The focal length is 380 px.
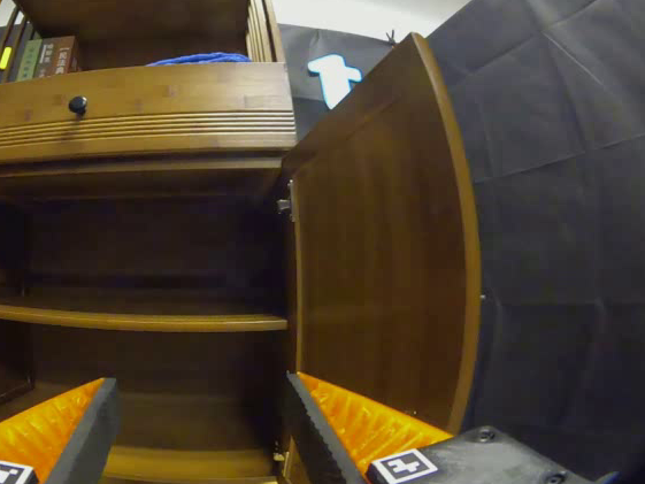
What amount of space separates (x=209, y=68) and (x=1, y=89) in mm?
325

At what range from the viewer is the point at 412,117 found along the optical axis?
0.21 meters

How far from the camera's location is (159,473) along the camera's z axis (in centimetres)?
44.6

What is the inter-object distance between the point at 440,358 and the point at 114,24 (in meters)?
1.02

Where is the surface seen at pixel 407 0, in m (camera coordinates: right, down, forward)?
(0.689, -1.604, 1.808)

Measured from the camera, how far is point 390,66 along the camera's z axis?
225 millimetres

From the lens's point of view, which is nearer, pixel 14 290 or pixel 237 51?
pixel 14 290

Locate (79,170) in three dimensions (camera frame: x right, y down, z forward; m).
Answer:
(-0.305, -0.103, 0.387)

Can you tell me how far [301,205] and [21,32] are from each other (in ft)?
2.72

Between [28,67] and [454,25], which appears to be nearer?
[28,67]

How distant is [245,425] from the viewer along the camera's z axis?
26.62 inches

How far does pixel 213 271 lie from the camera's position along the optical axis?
0.76 meters

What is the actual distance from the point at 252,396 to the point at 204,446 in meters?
0.23

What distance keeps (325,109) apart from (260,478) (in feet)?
3.63

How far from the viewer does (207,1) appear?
0.68 meters

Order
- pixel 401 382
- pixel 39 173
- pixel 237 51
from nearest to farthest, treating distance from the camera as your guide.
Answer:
pixel 401 382 → pixel 39 173 → pixel 237 51

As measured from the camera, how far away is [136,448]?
1.674 feet

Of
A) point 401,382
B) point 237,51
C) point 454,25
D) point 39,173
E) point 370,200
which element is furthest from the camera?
point 454,25

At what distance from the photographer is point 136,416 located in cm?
63.7

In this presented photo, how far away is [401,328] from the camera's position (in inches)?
9.28

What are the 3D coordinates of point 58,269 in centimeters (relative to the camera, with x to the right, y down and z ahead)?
(-55.8, 8.0, 64.3)

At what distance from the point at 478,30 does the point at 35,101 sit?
1.23m

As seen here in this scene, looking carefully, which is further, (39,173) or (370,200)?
(39,173)
